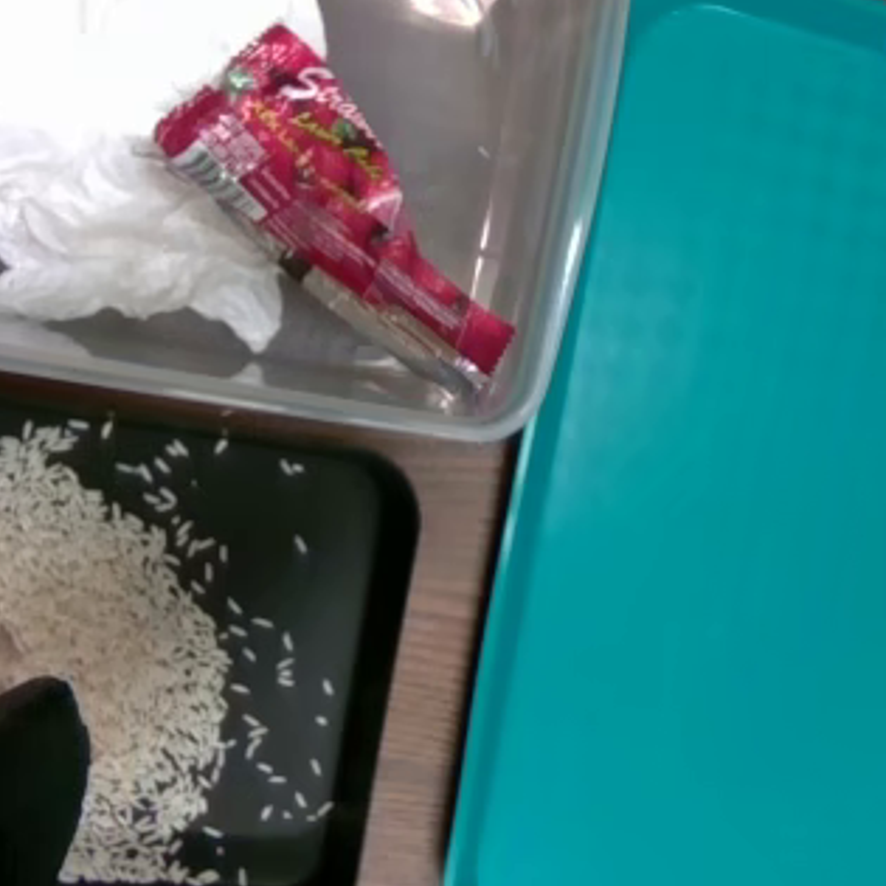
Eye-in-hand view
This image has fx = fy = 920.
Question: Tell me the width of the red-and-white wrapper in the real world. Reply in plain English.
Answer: The estimated width of the red-and-white wrapper is 4.6 centimeters.

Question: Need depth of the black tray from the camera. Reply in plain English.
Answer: The distance from the camera to the black tray is 33.7 centimeters.

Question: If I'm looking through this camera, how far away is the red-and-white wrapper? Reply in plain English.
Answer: The camera is separated from the red-and-white wrapper by 29.3 centimeters.

